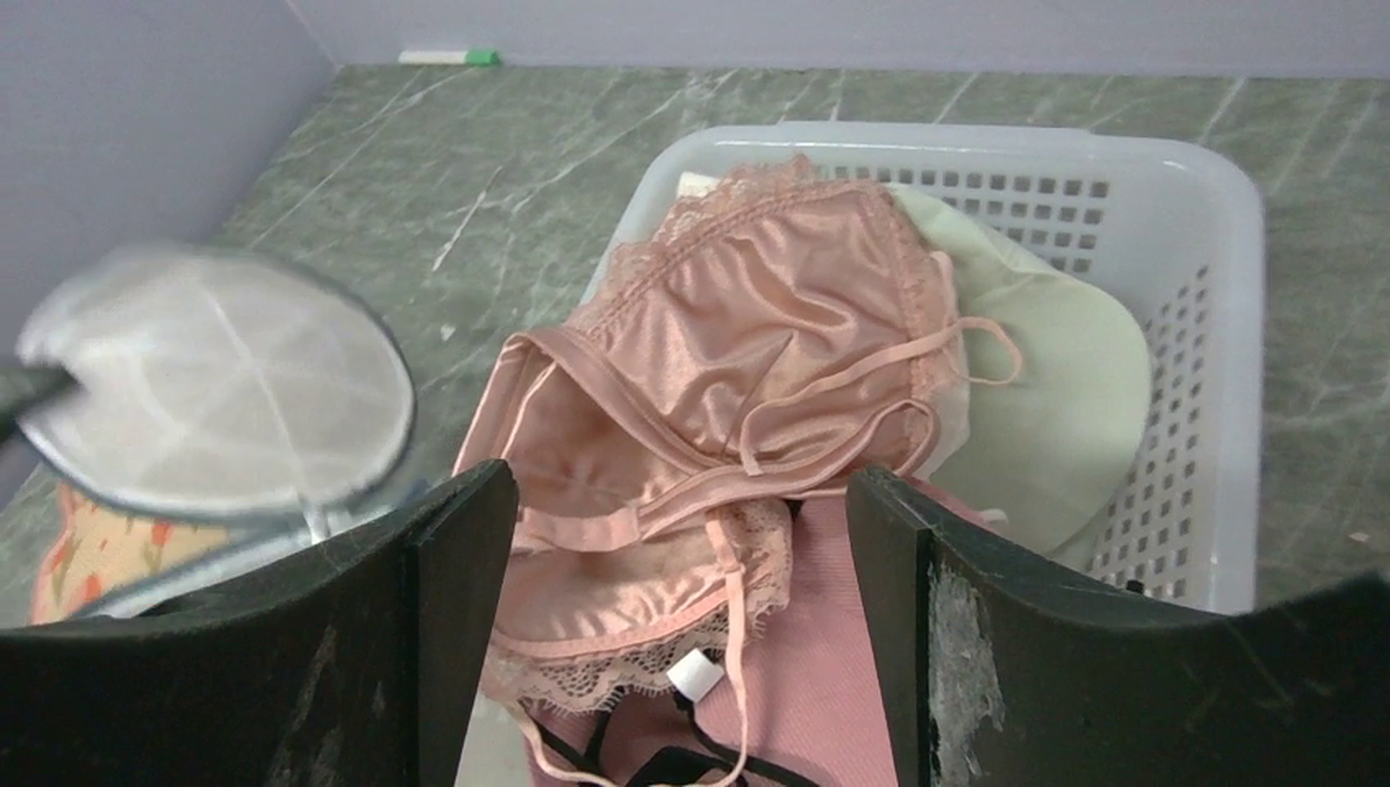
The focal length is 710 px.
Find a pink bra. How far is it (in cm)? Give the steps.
Position in the image: (744, 373)
Opposite edges: (519, 722), (857, 181)
Size in pixels = √((857 − 519)² + (722 − 181)²) = 638 px
Real size ≈ 24.8 cm
Distance from the camera = focal length × real size ÷ size in pixels = 710 × 24.8 ÷ 638 = 27.6 cm
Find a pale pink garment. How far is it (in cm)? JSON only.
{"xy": [818, 725], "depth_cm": 24.4}
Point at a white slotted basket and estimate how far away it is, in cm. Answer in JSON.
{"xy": [1136, 212], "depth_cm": 30.0}
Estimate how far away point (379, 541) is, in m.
0.097
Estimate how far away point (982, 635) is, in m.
0.075
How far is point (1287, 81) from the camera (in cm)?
40.5
